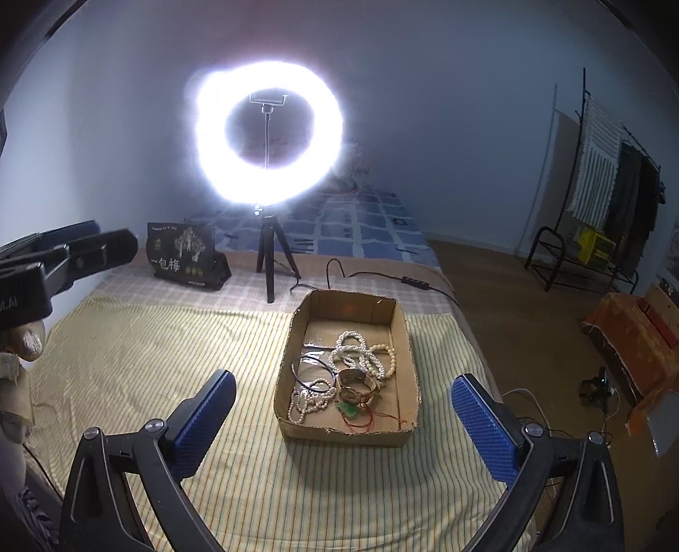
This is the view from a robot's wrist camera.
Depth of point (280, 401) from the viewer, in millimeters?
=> About 303mm from the camera.
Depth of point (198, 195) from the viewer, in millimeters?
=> About 1041mm from the camera.
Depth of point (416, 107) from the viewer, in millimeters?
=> About 1307mm from the camera.
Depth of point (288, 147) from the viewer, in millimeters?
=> About 415mm from the camera.
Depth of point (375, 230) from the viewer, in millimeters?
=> About 983mm from the camera.
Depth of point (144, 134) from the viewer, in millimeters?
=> About 557mm from the camera.
